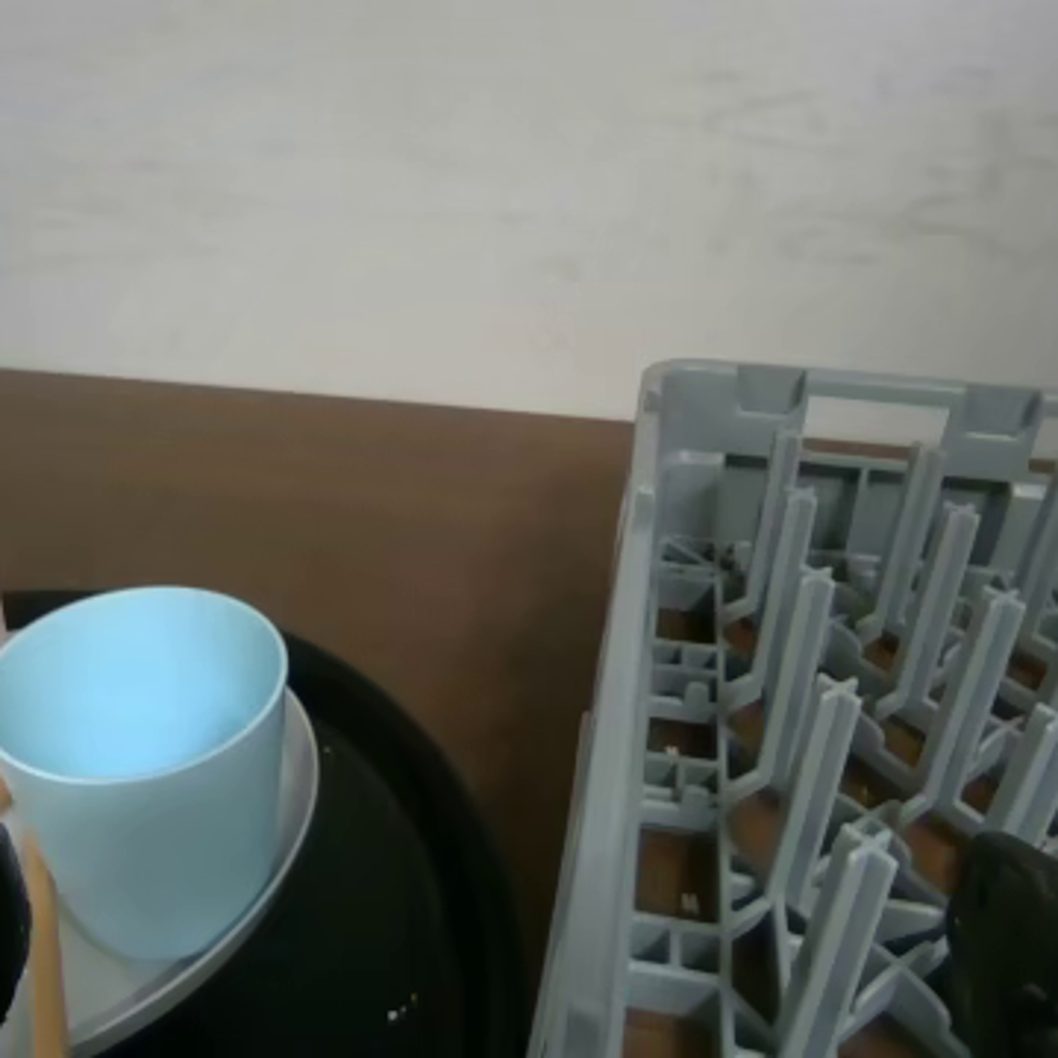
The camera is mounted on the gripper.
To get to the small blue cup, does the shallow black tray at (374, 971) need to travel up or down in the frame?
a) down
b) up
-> b) up
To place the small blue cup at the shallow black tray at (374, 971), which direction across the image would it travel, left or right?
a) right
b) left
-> a) right
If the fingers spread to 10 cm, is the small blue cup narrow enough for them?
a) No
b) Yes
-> b) Yes
